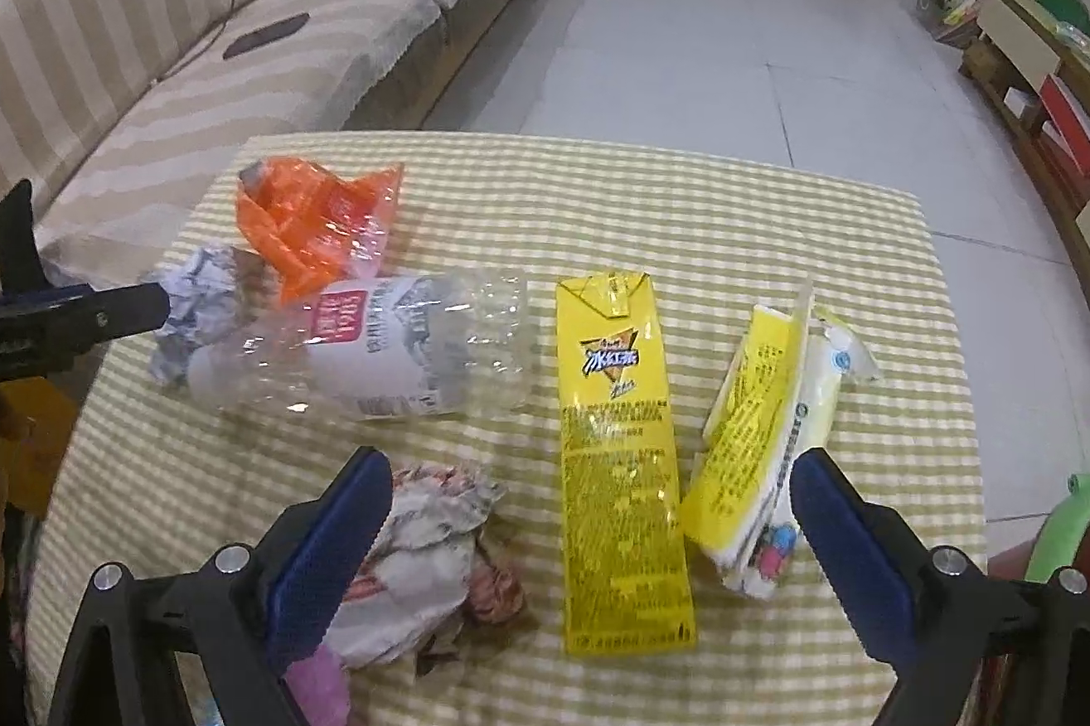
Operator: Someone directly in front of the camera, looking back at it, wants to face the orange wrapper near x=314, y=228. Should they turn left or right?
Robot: right
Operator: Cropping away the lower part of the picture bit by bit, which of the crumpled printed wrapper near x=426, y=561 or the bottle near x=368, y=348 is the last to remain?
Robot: the bottle
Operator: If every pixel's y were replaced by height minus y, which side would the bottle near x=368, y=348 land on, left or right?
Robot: left
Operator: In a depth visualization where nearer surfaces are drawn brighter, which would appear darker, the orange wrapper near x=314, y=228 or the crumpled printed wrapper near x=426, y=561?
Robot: the orange wrapper
